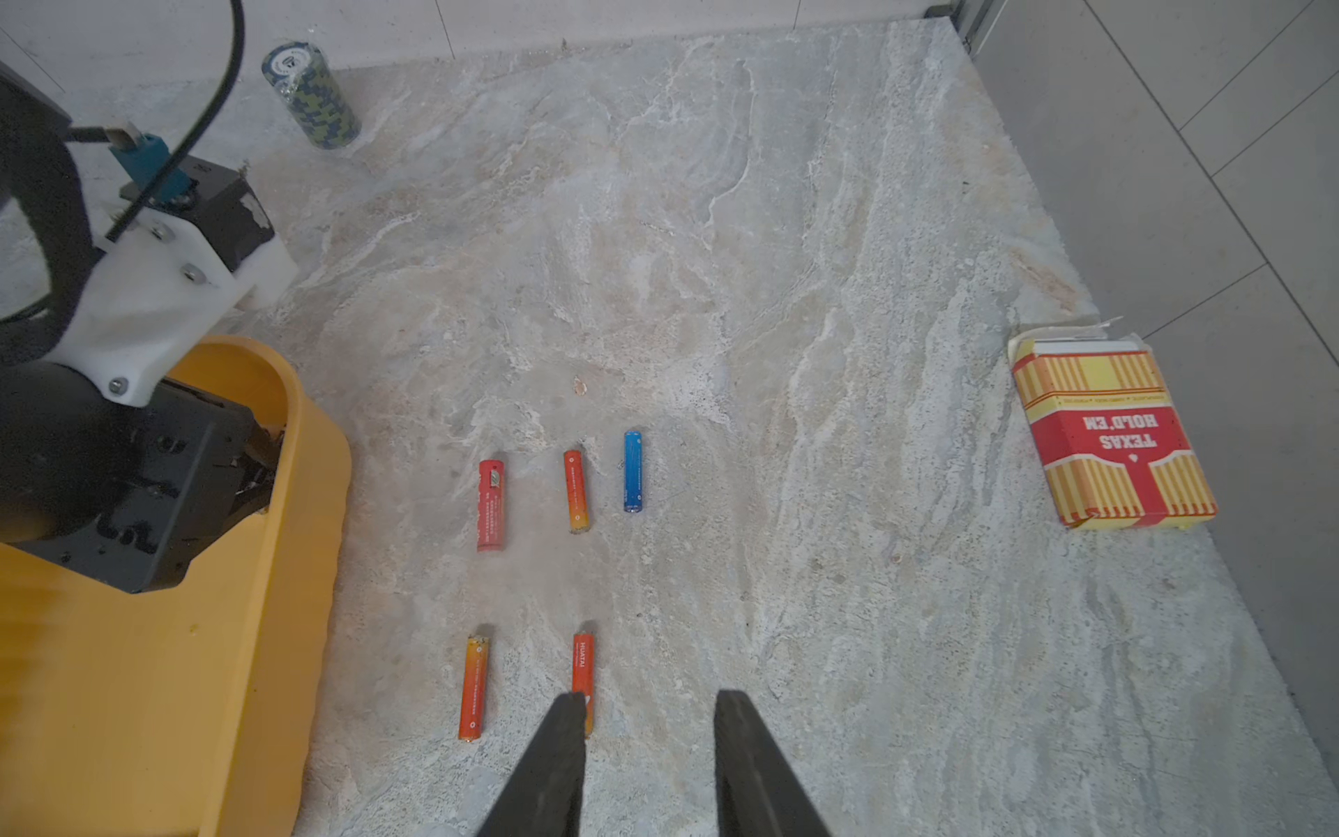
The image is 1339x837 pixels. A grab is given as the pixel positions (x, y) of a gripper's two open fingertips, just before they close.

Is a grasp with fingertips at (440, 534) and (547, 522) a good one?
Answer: Yes

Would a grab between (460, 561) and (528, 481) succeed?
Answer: No

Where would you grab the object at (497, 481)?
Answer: [[465, 510], [526, 505]]

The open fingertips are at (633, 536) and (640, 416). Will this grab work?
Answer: Yes

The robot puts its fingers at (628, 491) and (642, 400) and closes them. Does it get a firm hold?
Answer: No

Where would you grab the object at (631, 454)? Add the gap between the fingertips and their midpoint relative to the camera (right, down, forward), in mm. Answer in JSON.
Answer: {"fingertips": [[607, 472], [660, 473]], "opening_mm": 32, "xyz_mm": [-9, 16, 273]}

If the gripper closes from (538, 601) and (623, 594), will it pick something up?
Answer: No

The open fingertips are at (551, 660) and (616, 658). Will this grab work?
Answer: Yes

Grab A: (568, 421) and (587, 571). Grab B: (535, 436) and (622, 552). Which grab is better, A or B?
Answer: A

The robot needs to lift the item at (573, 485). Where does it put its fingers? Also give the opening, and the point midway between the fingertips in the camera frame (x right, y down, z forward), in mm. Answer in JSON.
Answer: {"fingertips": [[551, 495], [606, 489]], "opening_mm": 31, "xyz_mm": [-40, 26, 269]}

